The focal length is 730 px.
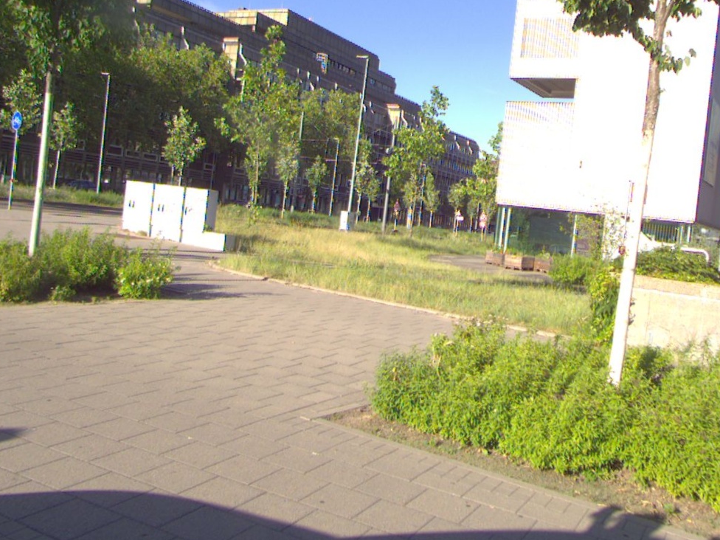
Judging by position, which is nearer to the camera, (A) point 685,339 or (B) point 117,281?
(A) point 685,339

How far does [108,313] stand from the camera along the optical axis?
312 inches

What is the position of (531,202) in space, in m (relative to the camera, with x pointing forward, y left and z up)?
(34.33, -8.30, 3.14)

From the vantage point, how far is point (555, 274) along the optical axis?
23.7 m

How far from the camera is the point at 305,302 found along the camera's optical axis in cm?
990

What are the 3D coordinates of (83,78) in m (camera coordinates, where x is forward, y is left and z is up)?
(77.01, 28.19, 18.99)

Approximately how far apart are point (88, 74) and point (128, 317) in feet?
216

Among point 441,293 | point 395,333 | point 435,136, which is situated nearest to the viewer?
point 395,333

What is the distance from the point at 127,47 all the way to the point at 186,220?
10.5 m

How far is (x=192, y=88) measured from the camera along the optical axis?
7554 centimetres

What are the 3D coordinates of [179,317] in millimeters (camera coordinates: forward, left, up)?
(8003, 1897, -477)

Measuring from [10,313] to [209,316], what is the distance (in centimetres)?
189

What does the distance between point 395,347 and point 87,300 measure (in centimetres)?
358

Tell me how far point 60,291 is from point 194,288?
7.31ft

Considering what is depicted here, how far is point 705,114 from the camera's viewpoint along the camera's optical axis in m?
29.8

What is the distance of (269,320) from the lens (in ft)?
27.4

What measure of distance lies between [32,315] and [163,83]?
2876 inches

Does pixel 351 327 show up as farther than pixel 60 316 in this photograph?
Yes

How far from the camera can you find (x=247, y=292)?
10.4 m

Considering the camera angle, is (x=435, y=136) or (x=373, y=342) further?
(x=435, y=136)

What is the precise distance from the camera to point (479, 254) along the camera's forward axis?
37.4 m

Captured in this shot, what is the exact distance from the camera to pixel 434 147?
36.7 metres

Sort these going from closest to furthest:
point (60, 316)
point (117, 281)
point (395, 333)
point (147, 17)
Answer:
1. point (60, 316)
2. point (395, 333)
3. point (117, 281)
4. point (147, 17)
